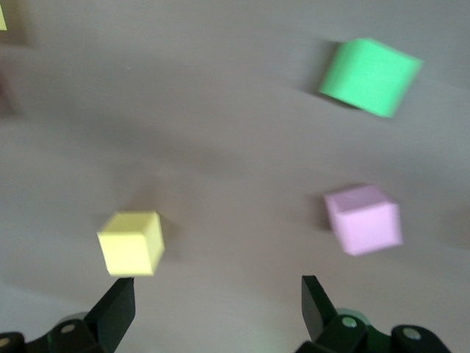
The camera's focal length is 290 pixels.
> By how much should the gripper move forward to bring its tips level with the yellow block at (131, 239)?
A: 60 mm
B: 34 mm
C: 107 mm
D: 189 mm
D
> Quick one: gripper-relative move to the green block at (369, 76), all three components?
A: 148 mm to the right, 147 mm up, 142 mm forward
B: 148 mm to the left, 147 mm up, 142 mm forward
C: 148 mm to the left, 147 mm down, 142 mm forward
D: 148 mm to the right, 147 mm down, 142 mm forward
A
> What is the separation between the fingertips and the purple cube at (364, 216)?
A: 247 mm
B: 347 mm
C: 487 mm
A
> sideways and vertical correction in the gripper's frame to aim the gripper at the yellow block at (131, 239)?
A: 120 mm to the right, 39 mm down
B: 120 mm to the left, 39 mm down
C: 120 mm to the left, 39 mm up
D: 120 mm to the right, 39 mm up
B
